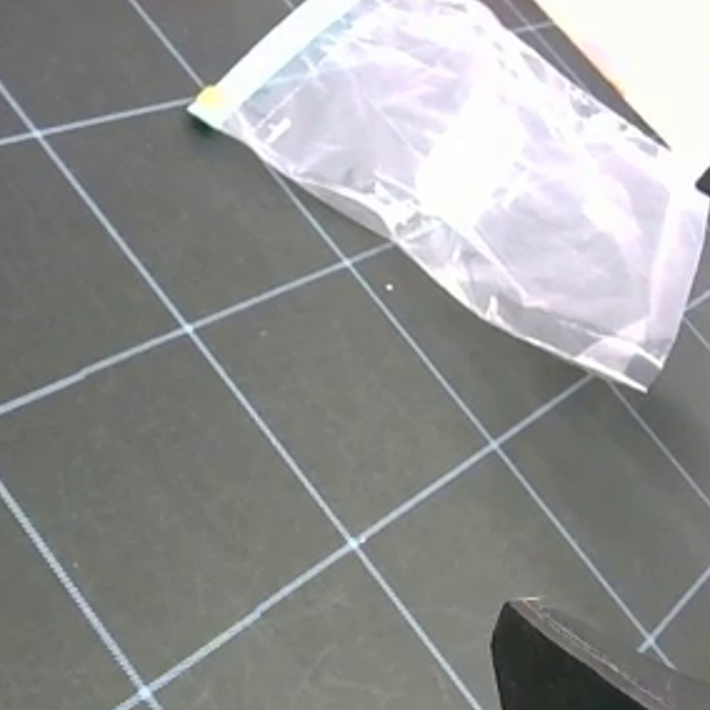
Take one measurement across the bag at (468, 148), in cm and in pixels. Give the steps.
Real span ≈ 28.2 cm
Endpoints: (285, 20), (687, 301)
Span in the image = √((687 - 285)² + (301 - 20)²) = 490 px
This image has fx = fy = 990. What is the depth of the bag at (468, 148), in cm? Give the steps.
Depth = focal length × real span / span in the image = 990 × 28.2 / 490 = 57.0 cm
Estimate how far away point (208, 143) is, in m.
0.459
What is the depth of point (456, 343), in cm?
46.5
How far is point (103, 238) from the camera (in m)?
0.401
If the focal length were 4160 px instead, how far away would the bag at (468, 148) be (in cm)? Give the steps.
Depth = focal length × real span / span in the image = 4160 × 28.2 / 490 = 239.4 cm
